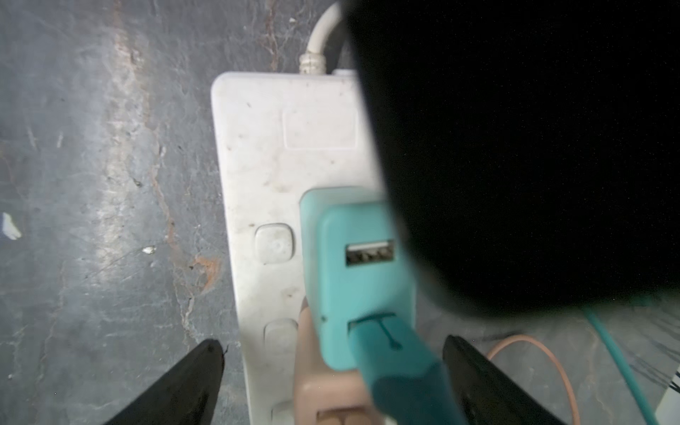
For this frame, decide whether the end effector is aligned with the white power strip at (291,129) to within 4 cm. (Y/N)
=> N
Is the white power strip at (291,129) beyond where the jaws end up after a 1 cm advance along their pointing direction? (Y/N)
=> Y
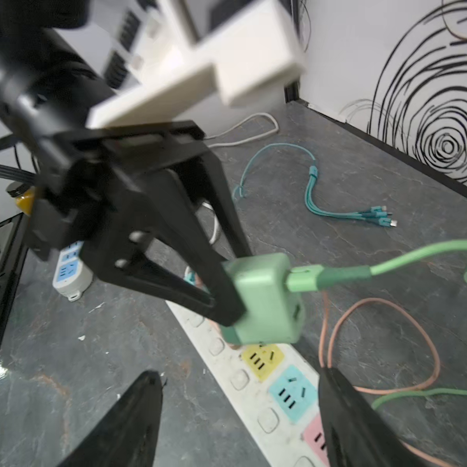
Is the power strip at (268,381) beyond where the jaws end up after a 6 cm advance along their pointing direction? (Y/N)
=> Y
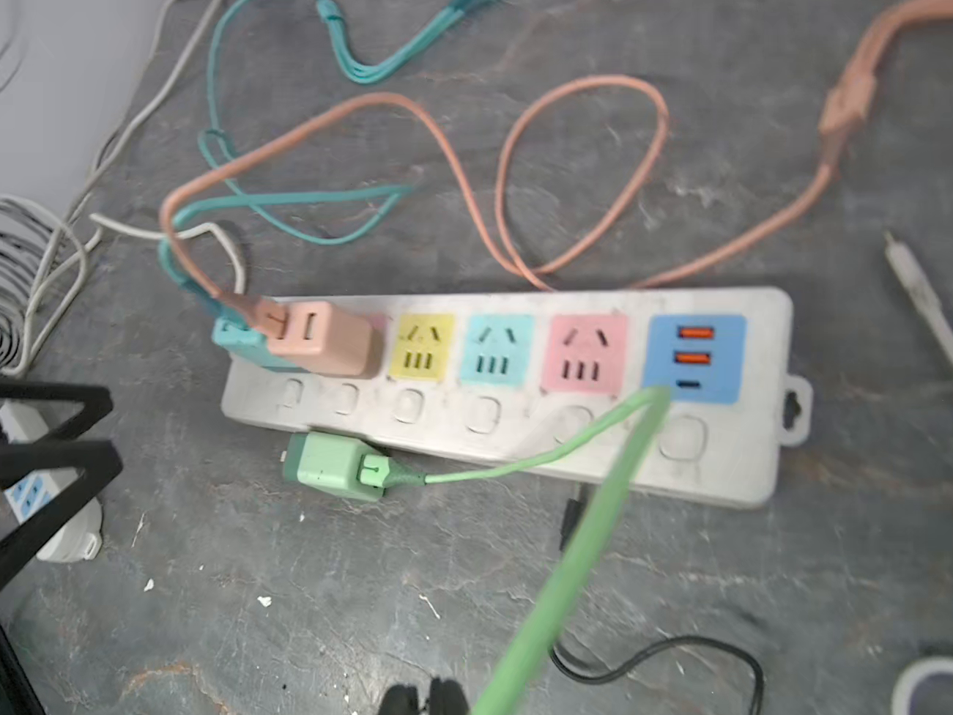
Is the power strip at (497,374) beyond where the jaws end up after a 7 cm advance along their pointing direction? (Y/N)
=> Y
